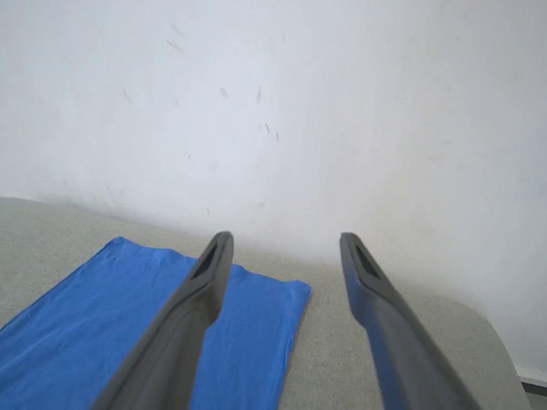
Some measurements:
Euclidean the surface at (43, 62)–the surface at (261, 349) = 67.6 cm
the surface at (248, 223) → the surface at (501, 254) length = 47.4 cm
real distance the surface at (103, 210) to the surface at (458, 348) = 82.5 cm
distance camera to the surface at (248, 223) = 60.8 cm
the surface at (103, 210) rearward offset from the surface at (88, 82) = 20.8 cm
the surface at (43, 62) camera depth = 55.9 cm
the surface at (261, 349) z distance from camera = 35.9 cm
